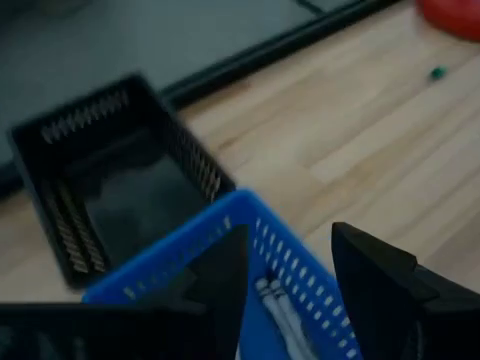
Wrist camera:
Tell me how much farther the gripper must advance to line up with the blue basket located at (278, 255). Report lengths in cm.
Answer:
8.2 cm from the fingertips.
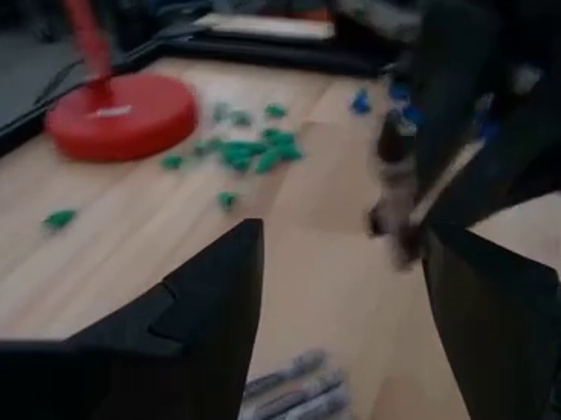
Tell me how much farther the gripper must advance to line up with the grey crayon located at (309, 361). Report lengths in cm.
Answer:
12.0 cm from the fingertips.
